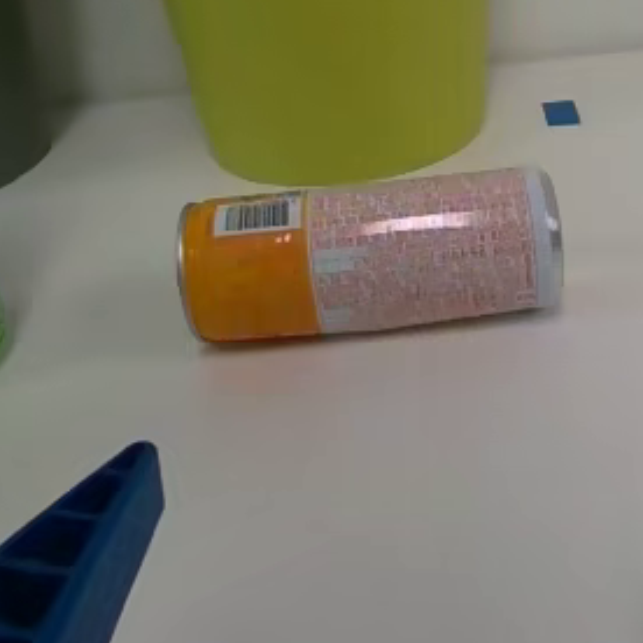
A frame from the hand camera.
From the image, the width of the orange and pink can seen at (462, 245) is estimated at 5.1 cm.
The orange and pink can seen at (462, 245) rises 5.2 cm from the tabletop.
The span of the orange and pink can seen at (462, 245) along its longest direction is 13.3 cm.
